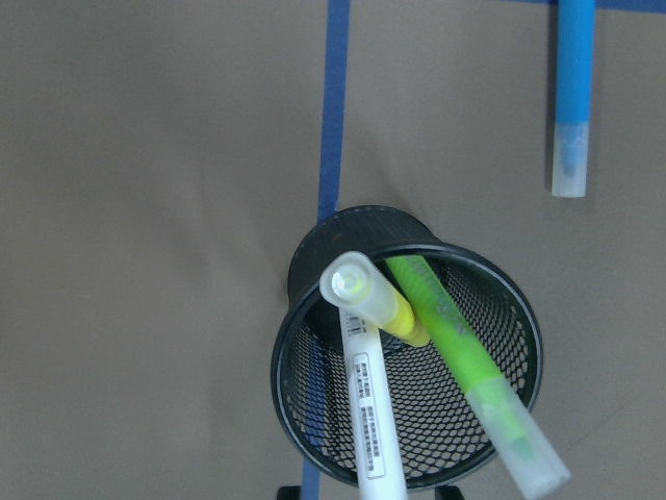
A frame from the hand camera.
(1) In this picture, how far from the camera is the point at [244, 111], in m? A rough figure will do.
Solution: 0.23 m
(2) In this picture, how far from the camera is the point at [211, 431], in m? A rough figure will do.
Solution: 0.27 m
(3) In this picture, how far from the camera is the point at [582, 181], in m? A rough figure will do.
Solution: 0.23 m
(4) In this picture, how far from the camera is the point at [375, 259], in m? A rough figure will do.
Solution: 0.15 m
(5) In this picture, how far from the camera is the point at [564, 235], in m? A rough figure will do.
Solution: 0.25 m
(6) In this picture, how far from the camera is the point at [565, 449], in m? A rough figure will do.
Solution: 0.28 m
